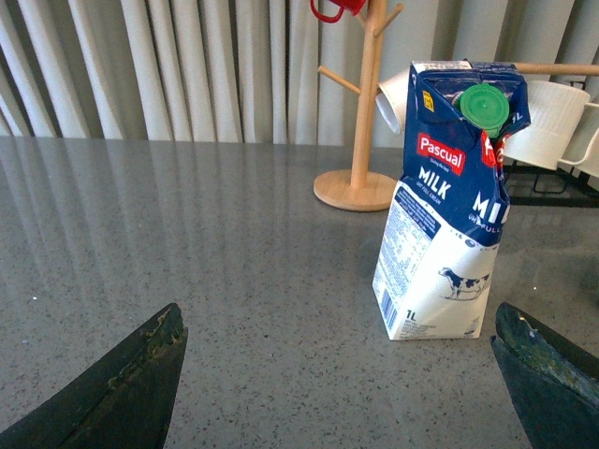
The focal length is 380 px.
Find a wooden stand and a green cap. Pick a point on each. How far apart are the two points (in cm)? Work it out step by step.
Wooden stand: pixel (358, 189), depth ≈ 53.2 cm
Green cap: pixel (483, 105), depth ≈ 22.3 cm
Offset across the image ≈ 3.1 cm
Depth offset = 53.2 - 22.3 = 30.9 cm
Distance = √(offset across the image² + depth offset²) = √(3.1² + 30.9²) = 31.1 cm
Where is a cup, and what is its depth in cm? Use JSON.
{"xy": [556, 105], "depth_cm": 44.8}
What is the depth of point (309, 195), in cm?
53.7
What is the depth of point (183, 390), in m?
0.25
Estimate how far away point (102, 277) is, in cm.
35.7
